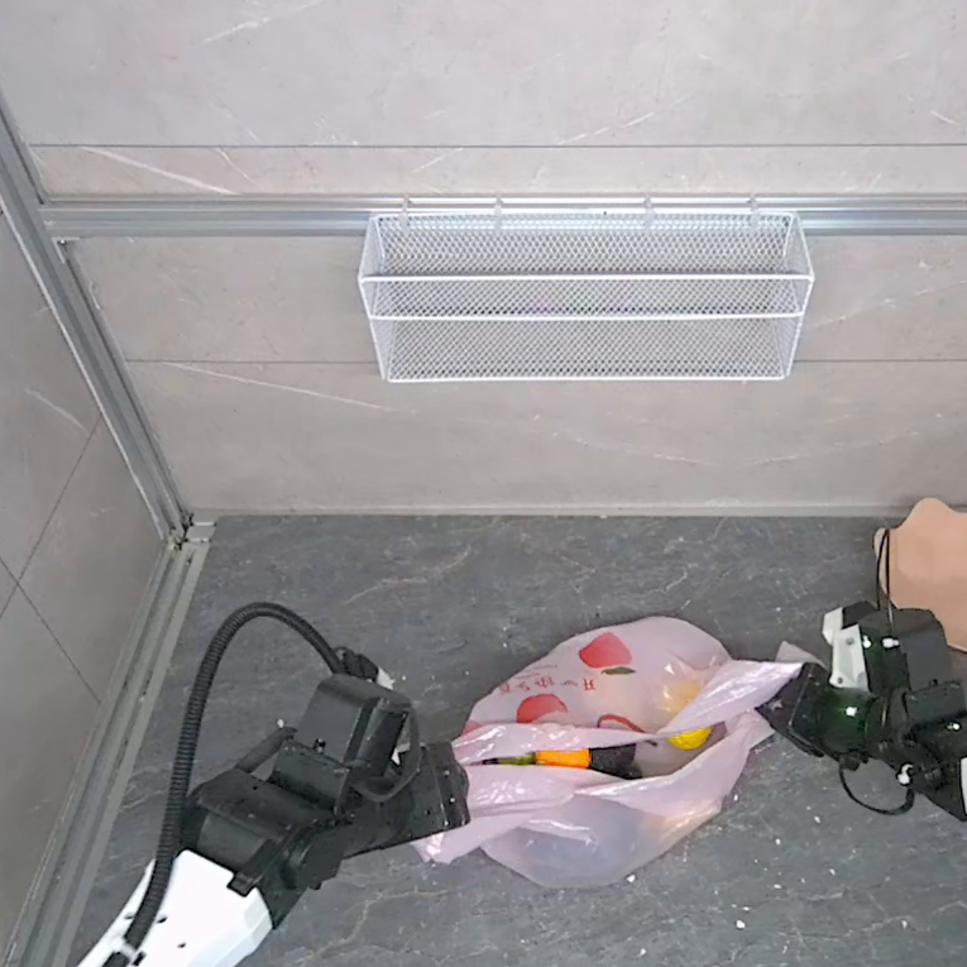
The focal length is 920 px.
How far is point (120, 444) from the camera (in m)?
1.131
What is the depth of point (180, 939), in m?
0.474
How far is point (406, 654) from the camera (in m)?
1.089
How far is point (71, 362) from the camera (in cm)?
103.3
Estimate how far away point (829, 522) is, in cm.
122.8
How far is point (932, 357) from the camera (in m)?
1.084
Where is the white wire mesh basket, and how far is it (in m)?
(705, 311), 0.951 m
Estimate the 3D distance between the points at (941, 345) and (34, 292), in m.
1.001
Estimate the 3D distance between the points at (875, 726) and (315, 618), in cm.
67.3
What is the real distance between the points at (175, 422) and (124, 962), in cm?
84.1
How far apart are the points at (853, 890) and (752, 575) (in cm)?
41.4
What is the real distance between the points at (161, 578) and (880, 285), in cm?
96.8
